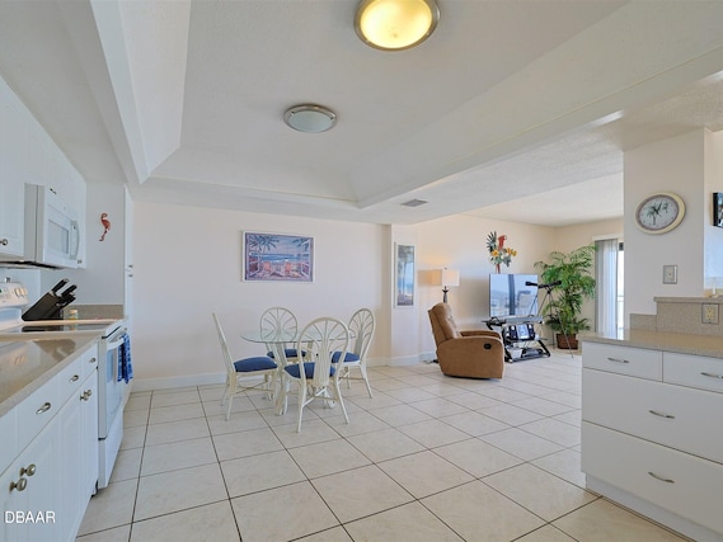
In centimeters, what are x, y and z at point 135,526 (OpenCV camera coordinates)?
(-114, 128, 182)

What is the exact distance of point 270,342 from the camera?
3.20 meters

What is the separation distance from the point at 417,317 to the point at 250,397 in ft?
9.74

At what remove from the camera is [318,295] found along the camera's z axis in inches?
200

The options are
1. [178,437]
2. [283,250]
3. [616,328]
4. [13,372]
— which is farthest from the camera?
[616,328]

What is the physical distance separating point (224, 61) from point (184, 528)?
251 cm

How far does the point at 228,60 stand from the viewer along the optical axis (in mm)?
2074

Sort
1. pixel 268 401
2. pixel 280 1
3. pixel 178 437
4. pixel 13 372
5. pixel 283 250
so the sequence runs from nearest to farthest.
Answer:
pixel 13 372, pixel 280 1, pixel 178 437, pixel 268 401, pixel 283 250

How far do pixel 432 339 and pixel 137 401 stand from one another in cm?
435

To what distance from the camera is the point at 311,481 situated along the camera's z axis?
2.24m

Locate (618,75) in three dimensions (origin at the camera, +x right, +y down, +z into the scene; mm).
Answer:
(1385, -1056, 1968)

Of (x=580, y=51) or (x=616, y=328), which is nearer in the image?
(x=580, y=51)

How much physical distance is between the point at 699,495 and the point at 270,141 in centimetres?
357

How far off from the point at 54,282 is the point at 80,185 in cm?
85

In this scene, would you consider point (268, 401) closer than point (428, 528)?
No

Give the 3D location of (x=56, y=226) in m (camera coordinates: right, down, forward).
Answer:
(-1.91, -0.28, 2.27)

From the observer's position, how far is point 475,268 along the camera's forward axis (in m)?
6.81

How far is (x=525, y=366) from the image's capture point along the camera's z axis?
5.66m

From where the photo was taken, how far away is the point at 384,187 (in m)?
3.92

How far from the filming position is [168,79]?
2.17 metres

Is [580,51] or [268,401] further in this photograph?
[268,401]

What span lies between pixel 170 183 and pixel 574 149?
3.50 meters

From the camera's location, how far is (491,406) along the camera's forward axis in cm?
369
